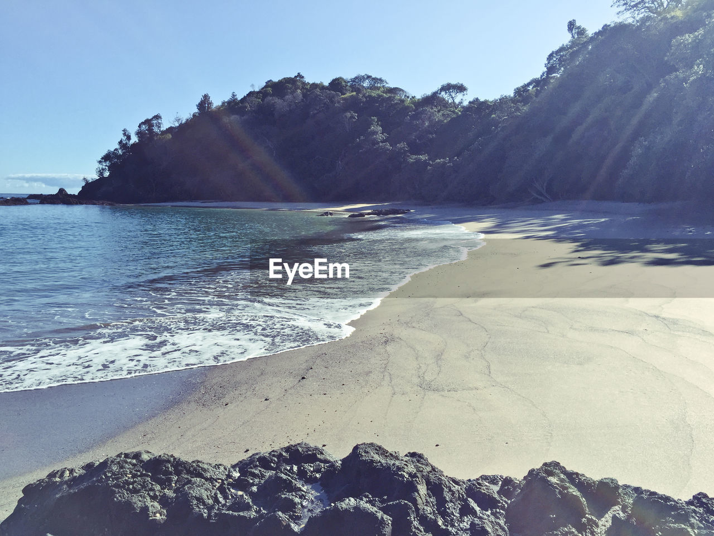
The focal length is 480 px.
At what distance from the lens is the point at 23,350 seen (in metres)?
5.25

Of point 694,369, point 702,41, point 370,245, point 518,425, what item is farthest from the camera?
point 702,41

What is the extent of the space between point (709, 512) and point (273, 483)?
5.38 feet

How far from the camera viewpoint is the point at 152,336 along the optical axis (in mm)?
5688

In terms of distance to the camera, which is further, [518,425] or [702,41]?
[702,41]

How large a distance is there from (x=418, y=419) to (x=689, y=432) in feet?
5.31

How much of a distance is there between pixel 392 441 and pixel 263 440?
0.84 metres

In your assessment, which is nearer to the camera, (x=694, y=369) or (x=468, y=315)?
(x=694, y=369)

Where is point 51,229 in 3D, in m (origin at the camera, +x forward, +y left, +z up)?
(27.34, 17.60, 2.23)

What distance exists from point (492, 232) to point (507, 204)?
1405 cm

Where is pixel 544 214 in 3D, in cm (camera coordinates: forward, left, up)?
(2241, -885, 251)

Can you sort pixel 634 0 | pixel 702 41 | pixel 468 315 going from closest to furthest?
pixel 468 315
pixel 702 41
pixel 634 0

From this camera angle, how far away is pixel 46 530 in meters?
1.77

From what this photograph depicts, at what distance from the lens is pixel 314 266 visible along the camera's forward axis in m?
11.3

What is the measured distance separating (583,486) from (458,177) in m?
34.2

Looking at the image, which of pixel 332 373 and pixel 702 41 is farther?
pixel 702 41

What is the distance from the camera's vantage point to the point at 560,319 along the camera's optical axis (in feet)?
18.1

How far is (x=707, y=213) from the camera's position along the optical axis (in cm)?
1550

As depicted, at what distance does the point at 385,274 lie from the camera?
31.3 feet

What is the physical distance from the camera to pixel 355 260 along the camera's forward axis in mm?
11891

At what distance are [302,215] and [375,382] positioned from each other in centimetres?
3375

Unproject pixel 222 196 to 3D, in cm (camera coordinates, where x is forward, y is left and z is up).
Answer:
(6488, 1831, 978)

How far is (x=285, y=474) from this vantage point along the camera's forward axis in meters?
2.02
